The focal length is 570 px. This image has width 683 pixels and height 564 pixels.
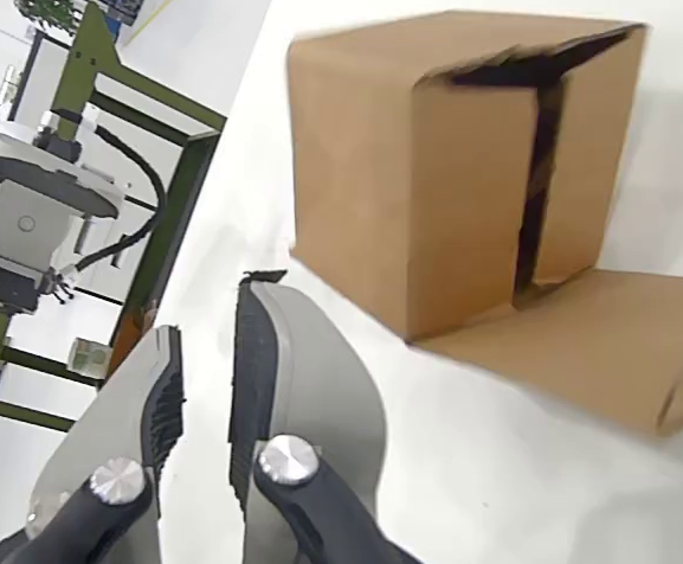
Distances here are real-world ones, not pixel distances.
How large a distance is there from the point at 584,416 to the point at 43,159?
0.861 ft

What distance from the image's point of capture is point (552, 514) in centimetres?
20.1

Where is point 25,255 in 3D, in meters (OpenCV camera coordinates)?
(-0.164, -0.015, 0.268)

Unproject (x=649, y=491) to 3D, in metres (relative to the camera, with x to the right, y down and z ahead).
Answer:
(0.091, 0.063, 0.181)

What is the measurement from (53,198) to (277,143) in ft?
0.805

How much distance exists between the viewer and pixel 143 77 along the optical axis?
35.80 inches

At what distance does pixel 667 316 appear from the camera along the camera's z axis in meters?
0.173

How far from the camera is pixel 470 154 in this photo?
0.176 m

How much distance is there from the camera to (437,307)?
0.651 feet

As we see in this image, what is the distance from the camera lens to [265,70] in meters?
0.562

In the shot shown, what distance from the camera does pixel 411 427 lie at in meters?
0.268

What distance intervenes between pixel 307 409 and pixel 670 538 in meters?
0.134

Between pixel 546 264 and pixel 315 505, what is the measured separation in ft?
0.504

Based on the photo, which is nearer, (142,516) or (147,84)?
(142,516)

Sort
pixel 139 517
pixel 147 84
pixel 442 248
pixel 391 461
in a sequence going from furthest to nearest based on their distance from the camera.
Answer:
pixel 147 84 > pixel 391 461 > pixel 442 248 > pixel 139 517

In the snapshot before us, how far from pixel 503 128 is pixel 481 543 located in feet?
0.488

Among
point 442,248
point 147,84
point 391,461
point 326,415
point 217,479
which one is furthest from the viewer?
point 147,84

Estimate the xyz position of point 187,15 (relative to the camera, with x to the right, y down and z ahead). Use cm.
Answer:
(-108.8, -184.9, 390.0)

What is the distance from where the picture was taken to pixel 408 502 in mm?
254

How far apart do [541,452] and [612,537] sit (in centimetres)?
3.7

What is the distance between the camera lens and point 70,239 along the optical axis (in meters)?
0.285

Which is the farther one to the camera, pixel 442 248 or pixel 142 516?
pixel 442 248

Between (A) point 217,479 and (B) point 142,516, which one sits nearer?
(B) point 142,516
